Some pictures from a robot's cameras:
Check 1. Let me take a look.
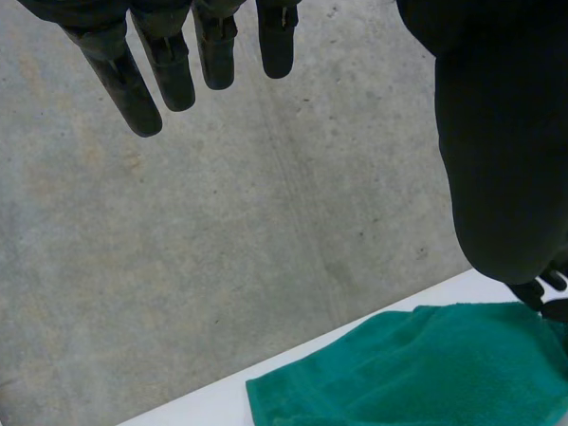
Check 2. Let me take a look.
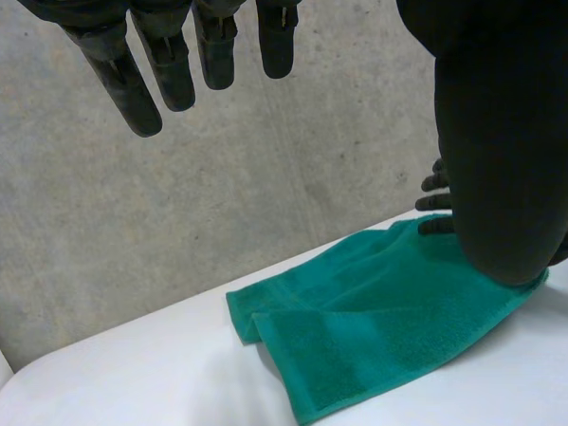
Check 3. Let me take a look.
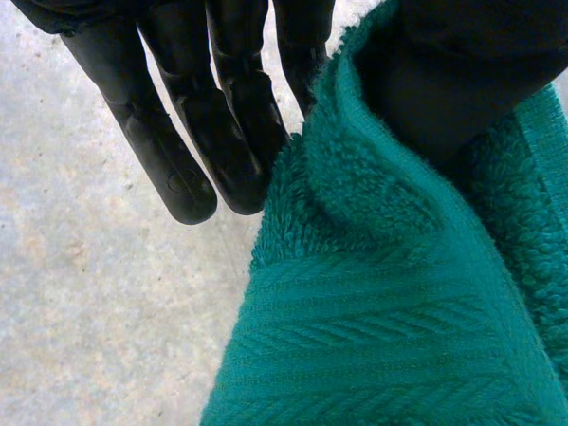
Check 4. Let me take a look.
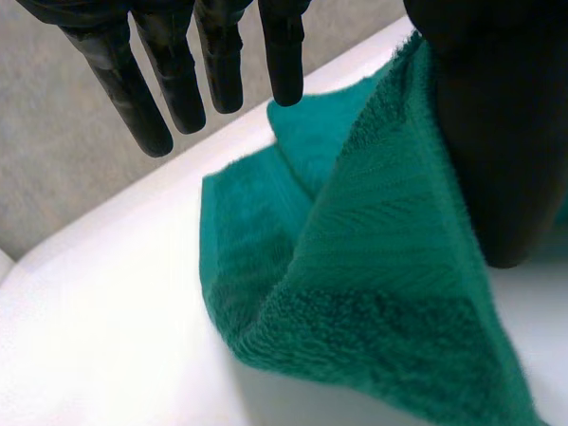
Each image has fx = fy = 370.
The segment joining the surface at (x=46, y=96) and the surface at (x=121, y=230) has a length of 26.3 cm.
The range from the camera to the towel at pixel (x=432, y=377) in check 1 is 40.4 cm.
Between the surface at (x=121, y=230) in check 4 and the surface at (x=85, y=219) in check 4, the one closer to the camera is the surface at (x=121, y=230) in check 4.
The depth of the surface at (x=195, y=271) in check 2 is 68.0 cm.
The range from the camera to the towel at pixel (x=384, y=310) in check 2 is 39.8 cm.
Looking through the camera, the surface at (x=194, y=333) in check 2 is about 55.0 cm away.
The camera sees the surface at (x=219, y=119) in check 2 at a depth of 65.2 cm.
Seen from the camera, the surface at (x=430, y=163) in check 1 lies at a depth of 74.7 cm.
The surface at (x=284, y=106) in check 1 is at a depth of 68.3 cm.
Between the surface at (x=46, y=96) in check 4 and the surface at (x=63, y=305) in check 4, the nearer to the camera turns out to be the surface at (x=63, y=305) in check 4.
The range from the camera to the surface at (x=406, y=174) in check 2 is 75.9 cm.
